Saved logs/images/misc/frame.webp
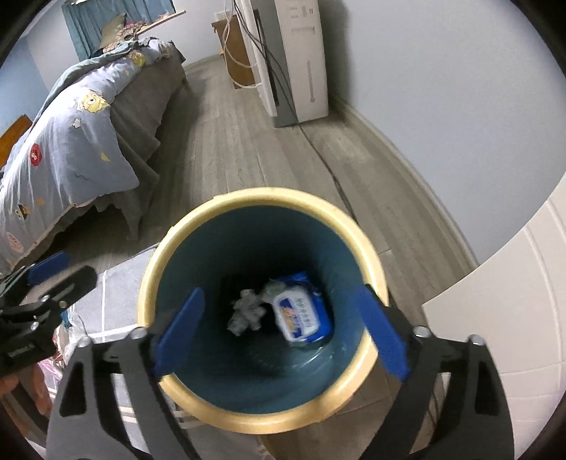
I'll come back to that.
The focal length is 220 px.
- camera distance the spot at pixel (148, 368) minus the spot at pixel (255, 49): -48.3 cm
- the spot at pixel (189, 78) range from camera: 166.3 cm
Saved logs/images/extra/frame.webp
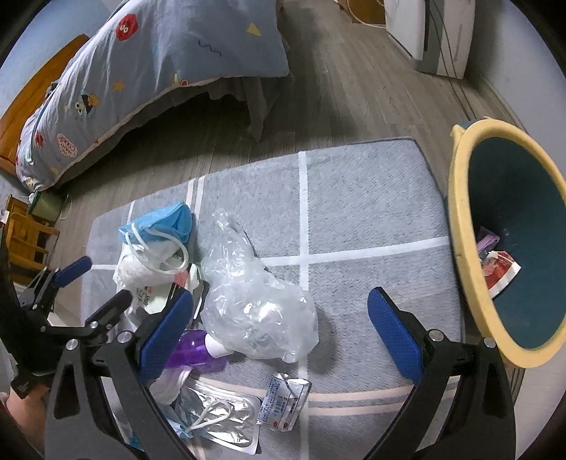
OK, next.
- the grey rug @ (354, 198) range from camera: 18.0 cm
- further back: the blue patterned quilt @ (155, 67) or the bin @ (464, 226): the blue patterned quilt
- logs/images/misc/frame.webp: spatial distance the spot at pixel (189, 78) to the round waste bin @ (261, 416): 246.2 cm
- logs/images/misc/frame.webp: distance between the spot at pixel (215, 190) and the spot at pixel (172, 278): 46.4 cm
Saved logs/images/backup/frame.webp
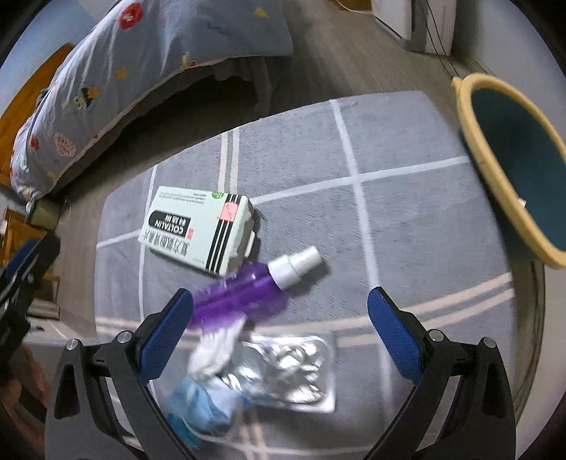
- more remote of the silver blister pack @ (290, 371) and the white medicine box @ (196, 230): the white medicine box
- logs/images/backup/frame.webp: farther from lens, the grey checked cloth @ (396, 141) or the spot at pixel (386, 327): the grey checked cloth @ (396, 141)
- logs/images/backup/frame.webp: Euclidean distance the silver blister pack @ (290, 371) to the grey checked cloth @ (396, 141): 22.2 cm
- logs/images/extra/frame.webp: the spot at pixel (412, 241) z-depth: 15.2 cm
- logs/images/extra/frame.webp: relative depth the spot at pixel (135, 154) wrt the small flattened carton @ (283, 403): 59.3 cm
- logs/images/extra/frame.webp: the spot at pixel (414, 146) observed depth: 17.9 cm
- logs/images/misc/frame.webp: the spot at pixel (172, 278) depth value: 24.4 cm
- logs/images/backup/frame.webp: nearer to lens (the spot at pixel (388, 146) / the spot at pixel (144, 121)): the spot at pixel (388, 146)
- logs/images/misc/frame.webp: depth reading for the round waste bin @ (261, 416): 13.4 cm
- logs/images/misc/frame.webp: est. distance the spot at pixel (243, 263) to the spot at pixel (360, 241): 19.7 cm
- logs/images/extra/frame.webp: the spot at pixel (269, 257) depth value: 18.7 cm
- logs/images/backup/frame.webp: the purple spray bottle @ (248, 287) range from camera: 15.6 cm
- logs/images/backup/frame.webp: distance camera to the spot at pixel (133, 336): 6.2 cm
